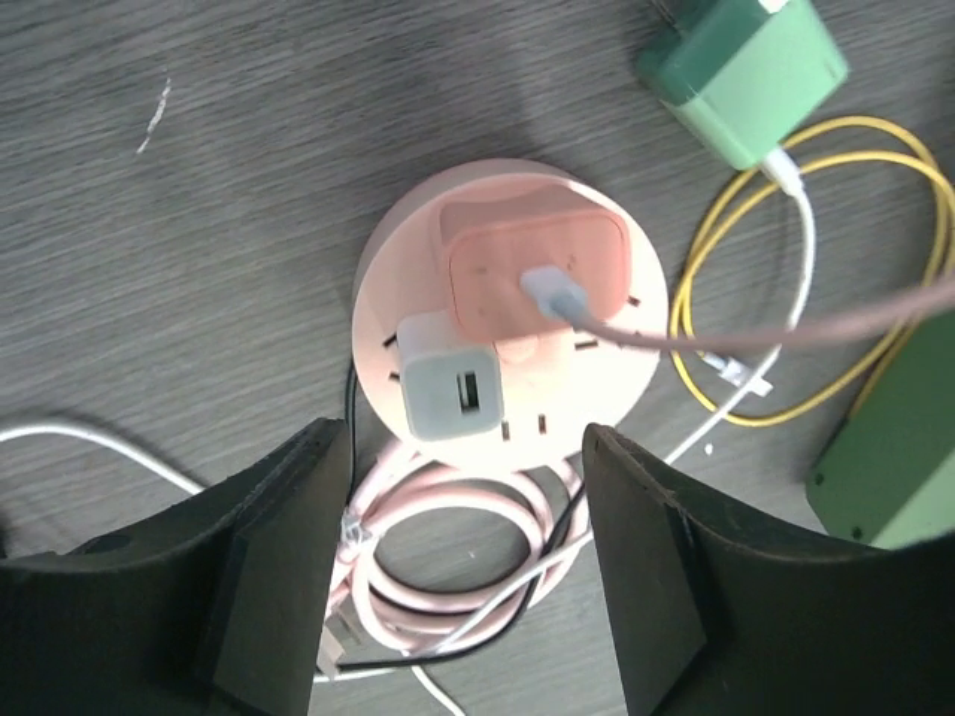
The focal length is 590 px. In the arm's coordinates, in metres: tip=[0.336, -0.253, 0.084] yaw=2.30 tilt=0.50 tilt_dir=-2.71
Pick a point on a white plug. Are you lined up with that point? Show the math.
White plug: pixel (452, 391)
Spot straight below the gripper: (460, 416)
Offset right in the image ≈ -0.002 m
Offset up in the image ≈ 0.008 m
Image right, in the arm's axes = (cos(yaw), sin(yaw)) = (cos(2.30), sin(2.30)) = (-0.666, 0.746)
Image up, in the arm's axes = (-sin(yaw), cos(yaw)) = (-0.746, -0.666)
Move = offset right · image right + offset up · image up = -0.002 · (-0.666, 0.746) + 0.008 · (-0.746, -0.666) = (-0.005, -0.007) m
New position = tip + move = (0.336, -0.253) + (-0.005, -0.007) = (0.331, -0.260) m
Length of the move = √((-0.005)² + (-0.007)²) = 0.009 m
Lined up (within 0.02 m)? 0.009 < 0.02, so yes
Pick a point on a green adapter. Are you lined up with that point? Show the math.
Green adapter: pixel (740, 67)
Spot straight below the gripper: (460, 416)
Offset right in the image ≈ 0.084 m
Offset up in the image ≈ 0.087 m
Image right, in the arm's axes = (cos(yaw), sin(yaw)) = (cos(2.30), sin(2.30)) = (-0.666, 0.746)
Image up, in the arm's axes = (-sin(yaw), cos(yaw)) = (-0.746, -0.666)
Move = offset right · image right + offset up · image up = 0.084 · (-0.666, 0.746) + 0.087 · (-0.746, -0.666) = (-0.121, 0.005) m
New position = tip + move = (0.336, -0.253) + (-0.121, 0.005) = (0.215, -0.248) m
Length of the move = √((-0.121)² + 0.005²) = 0.121 m
Lined up (within 0.02 m)? 0.121 ≥ 0.02, so no
